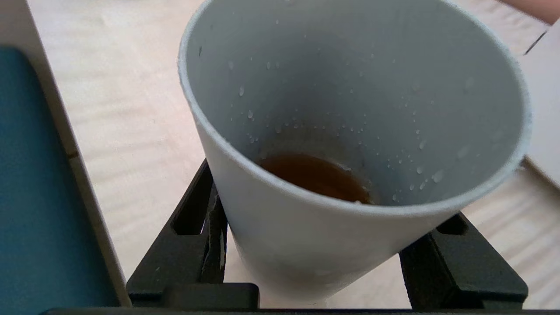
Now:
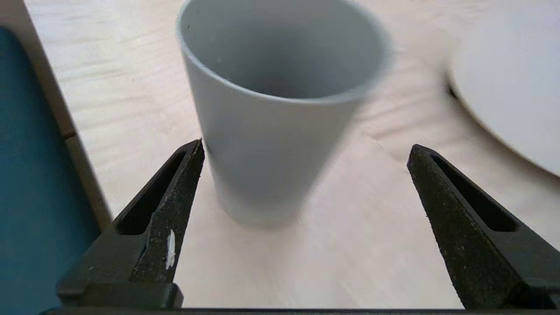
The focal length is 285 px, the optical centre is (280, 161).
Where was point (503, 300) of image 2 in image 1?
on the gripper
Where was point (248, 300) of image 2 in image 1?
out of view
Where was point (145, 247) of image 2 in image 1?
on the gripper
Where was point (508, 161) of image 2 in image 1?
out of view
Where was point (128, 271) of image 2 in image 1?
on the gripper
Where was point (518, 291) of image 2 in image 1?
on the gripper
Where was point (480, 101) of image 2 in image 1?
[542, 146]
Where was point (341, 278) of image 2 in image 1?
out of view
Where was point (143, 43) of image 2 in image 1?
[163, 78]
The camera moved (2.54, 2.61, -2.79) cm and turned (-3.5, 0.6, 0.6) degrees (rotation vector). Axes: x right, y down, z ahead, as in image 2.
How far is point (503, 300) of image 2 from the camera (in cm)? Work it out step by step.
In image 1: it moves with the camera, so can't triangulate
Depth by eye ≈ 7.2 cm
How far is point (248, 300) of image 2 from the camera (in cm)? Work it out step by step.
In image 1: out of view, so can't triangulate
Depth by eye ≈ 15.2 cm
